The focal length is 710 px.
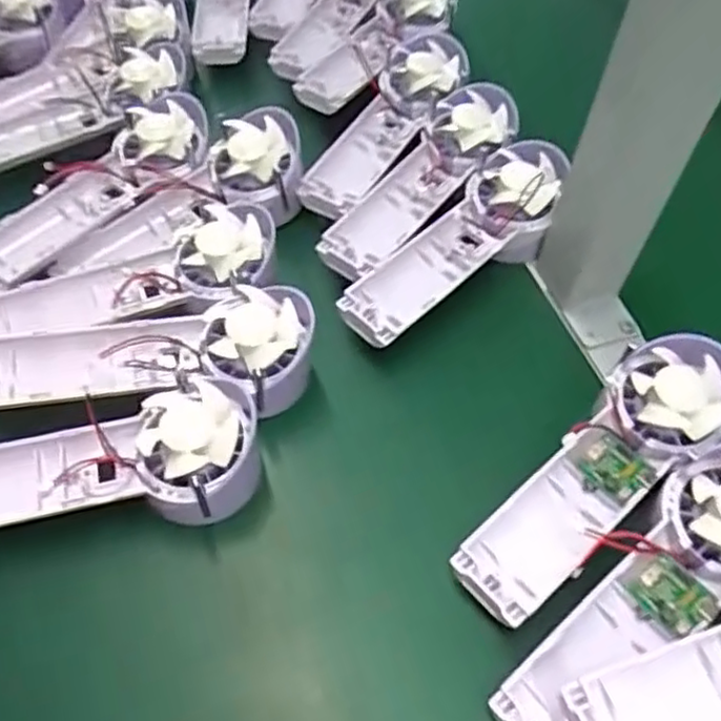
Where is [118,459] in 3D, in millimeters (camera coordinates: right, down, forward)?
(-119, 49, 350)

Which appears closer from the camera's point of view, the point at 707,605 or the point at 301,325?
the point at 707,605

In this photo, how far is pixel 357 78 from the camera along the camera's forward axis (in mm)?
517

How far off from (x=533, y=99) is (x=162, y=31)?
0.817 meters

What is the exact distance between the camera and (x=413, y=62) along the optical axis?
0.517 metres

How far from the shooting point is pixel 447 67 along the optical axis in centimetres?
51.6

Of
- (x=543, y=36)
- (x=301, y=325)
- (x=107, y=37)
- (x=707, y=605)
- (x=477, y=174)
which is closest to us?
(x=707, y=605)

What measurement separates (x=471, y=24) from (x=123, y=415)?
91.9 cm

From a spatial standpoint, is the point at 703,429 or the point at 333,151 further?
the point at 333,151

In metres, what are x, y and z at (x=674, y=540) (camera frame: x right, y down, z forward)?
(0.150, 0.086, 0.339)

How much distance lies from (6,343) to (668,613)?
347 millimetres

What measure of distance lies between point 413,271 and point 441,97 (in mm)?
160

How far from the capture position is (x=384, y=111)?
511 mm

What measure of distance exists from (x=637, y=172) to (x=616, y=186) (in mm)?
12

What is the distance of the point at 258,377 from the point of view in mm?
365

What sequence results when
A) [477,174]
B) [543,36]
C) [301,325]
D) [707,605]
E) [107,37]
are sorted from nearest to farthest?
[707,605], [301,325], [477,174], [107,37], [543,36]

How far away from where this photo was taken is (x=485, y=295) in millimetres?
504

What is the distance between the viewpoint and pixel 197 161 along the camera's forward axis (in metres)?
0.462

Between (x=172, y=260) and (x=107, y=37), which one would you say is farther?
(x=107, y=37)

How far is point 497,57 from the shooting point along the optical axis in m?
1.122

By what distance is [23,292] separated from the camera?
39.9 centimetres

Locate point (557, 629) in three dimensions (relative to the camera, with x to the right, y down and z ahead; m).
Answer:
(0.087, 0.119, 0.315)

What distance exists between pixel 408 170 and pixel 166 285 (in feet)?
0.579
